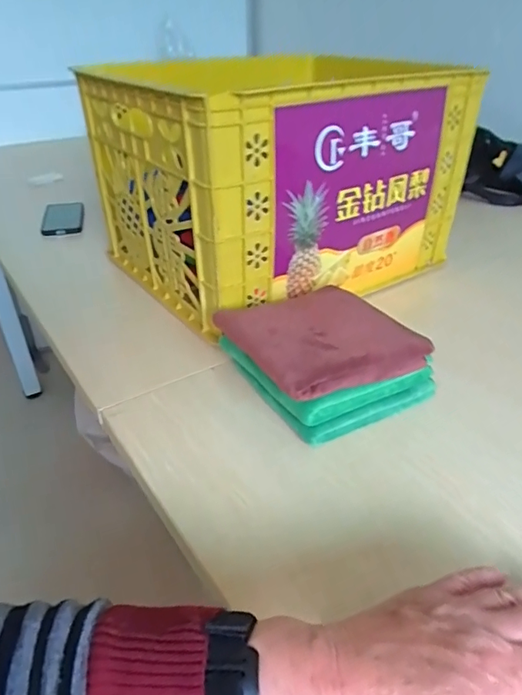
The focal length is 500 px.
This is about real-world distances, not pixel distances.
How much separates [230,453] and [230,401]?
0.229 feet

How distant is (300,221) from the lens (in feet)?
1.991

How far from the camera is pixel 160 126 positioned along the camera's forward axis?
582mm

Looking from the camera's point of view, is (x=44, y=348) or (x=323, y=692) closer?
(x=323, y=692)

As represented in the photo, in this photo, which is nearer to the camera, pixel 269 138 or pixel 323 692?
pixel 323 692

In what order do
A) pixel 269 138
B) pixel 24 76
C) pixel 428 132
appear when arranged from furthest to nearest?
pixel 24 76, pixel 428 132, pixel 269 138

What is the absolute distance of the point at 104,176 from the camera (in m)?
0.823

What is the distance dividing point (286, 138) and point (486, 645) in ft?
1.630

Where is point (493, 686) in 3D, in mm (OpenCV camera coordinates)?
(108, 157, 231)

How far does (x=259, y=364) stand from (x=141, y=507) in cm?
148.9

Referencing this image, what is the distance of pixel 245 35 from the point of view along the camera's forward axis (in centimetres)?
238.1

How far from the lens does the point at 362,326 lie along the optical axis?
20.46 inches

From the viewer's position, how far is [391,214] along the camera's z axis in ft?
2.329

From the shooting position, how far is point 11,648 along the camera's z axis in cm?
24.3

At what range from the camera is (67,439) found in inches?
77.31

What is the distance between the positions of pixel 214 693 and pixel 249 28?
2697 millimetres

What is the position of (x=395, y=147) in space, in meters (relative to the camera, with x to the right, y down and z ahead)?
(0.180, -0.267, 0.668)

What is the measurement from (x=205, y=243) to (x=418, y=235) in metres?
0.386

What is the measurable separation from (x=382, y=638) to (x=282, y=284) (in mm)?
451

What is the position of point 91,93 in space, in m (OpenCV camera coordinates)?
(-0.240, -0.360, 0.706)

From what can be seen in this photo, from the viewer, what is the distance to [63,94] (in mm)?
1937

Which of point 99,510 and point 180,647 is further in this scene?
point 99,510

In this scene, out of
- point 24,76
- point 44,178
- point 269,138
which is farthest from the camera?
point 24,76
